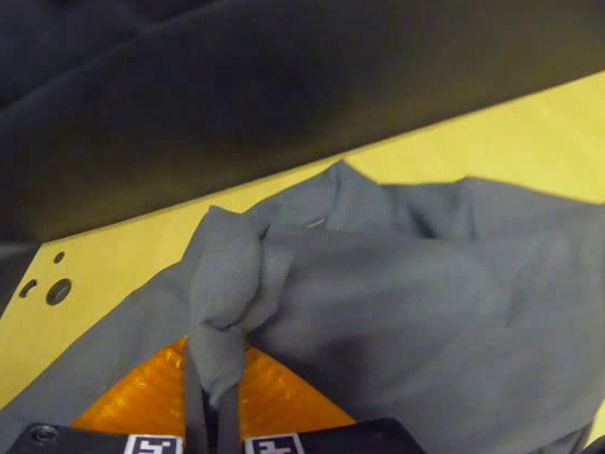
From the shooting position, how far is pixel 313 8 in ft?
0.767

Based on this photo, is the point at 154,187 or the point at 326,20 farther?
the point at 154,187

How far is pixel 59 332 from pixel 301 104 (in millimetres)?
399

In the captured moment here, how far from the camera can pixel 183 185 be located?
16.07 inches

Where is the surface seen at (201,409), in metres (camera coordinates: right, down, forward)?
(-0.026, 0.064, 0.091)

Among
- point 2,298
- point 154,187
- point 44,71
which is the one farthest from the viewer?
point 2,298

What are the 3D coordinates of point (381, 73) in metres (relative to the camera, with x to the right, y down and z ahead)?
(0.085, -0.163, 0.309)

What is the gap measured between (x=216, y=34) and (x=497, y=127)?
0.341 m

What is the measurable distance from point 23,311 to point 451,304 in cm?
51.3

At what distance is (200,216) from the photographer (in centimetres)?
42.5

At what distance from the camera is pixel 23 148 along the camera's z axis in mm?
281

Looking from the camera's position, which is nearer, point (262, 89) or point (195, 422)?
point (195, 422)

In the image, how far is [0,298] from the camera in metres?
0.475

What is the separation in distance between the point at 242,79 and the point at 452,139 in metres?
0.255

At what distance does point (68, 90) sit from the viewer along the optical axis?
0.808 ft

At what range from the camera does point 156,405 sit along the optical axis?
89mm

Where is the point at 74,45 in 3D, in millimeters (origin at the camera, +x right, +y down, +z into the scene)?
(-180, -172, 208)

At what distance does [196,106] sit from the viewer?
30.4 centimetres

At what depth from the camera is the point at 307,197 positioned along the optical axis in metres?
0.369

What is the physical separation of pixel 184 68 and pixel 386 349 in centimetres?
28.6

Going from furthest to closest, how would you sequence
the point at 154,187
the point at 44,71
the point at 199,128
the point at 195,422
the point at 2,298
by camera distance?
1. the point at 2,298
2. the point at 154,187
3. the point at 199,128
4. the point at 44,71
5. the point at 195,422

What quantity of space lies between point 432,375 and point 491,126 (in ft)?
1.106

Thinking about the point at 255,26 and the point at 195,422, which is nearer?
the point at 195,422
